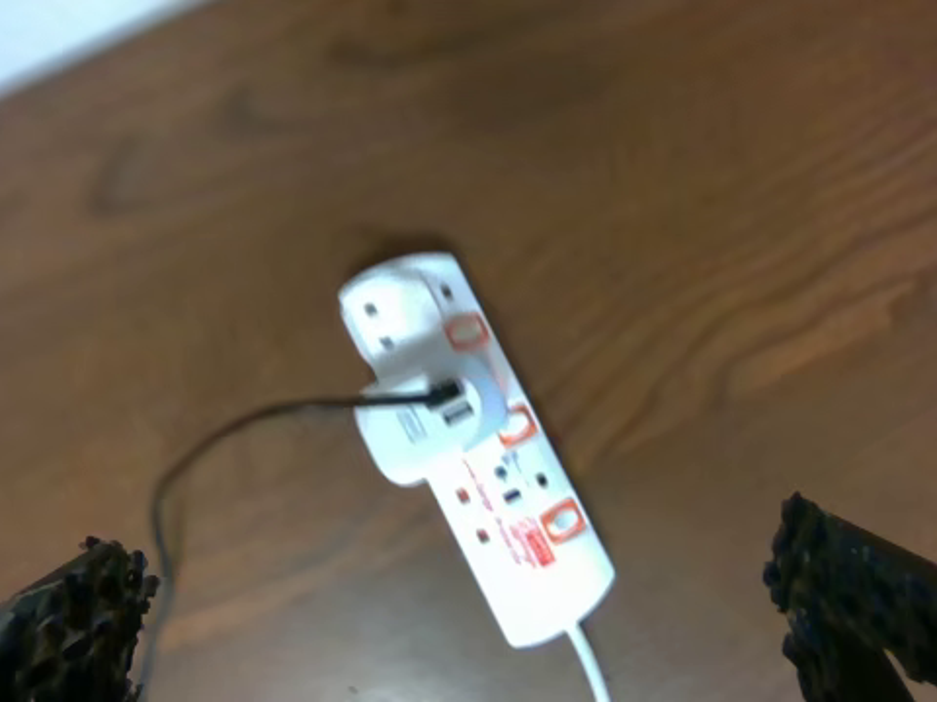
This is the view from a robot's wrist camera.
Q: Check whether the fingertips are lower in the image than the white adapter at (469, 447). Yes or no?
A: yes
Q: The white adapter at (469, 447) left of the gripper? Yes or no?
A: no
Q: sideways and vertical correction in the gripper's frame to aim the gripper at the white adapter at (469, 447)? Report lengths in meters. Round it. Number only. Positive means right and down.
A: (0.02, 0.10)
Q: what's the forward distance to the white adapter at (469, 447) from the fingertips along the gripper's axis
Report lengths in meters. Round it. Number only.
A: 0.18
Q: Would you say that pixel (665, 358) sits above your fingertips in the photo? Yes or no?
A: yes
